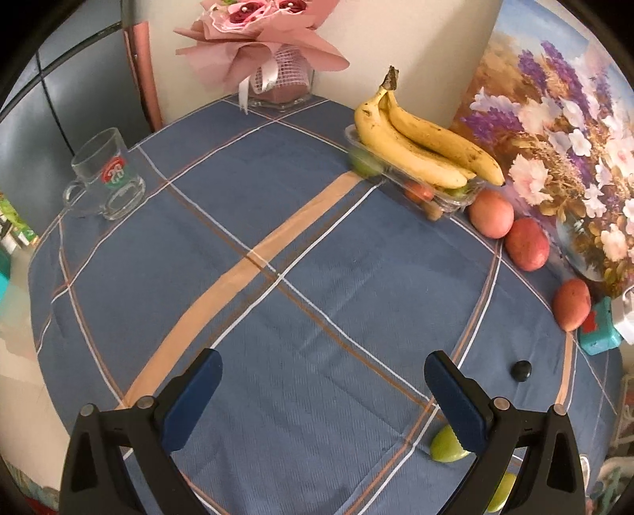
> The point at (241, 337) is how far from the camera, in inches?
8.1 in
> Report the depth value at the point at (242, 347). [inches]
8.0 in
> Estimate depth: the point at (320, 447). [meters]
0.170 m
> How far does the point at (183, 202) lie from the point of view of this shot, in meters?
0.270 m
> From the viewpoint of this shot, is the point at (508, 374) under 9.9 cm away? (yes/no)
No
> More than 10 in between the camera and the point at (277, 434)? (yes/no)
No
